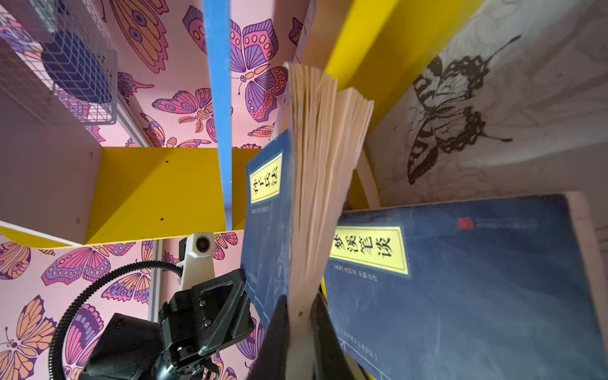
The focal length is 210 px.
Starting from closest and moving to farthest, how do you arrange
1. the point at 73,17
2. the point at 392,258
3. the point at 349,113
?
the point at 349,113 → the point at 392,258 → the point at 73,17

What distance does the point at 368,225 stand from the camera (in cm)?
16.9

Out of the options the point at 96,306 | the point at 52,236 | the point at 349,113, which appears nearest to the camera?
the point at 349,113

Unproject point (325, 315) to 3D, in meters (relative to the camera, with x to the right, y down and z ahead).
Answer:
(0.010, 0.045, 0.079)

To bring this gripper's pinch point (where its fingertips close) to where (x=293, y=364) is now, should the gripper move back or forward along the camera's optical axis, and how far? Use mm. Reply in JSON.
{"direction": "back", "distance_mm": 17}

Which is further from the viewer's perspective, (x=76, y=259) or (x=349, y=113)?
(x=76, y=259)

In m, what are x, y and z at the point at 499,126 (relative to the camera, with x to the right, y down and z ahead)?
(0.105, -0.029, 0.111)

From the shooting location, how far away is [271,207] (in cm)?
18.8

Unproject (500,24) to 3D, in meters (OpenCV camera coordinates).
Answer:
(0.103, -0.077, 0.109)

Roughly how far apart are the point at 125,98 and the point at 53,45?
0.333 m

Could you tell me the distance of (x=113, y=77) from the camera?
0.366m

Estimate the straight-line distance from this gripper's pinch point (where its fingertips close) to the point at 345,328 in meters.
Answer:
0.138

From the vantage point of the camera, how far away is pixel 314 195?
0.086 metres

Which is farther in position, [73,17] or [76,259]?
[76,259]

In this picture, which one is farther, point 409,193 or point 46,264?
point 46,264

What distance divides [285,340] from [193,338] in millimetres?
229

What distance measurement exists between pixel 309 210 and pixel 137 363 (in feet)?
1.042

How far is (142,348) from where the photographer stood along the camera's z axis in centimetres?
25.8

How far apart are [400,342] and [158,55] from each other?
59.0 cm

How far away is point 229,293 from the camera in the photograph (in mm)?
258

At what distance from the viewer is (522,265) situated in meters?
0.086

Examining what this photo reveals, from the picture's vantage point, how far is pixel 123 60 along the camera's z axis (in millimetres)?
449

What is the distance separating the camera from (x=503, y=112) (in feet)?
0.357

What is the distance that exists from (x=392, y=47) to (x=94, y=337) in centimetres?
101.2

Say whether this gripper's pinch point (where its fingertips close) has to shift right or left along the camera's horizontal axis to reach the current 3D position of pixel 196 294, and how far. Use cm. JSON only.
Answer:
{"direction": "left", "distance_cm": 11.8}

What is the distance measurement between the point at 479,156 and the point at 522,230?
0.048 meters

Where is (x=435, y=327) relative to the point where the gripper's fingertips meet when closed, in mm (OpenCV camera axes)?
(80, 26, 29)
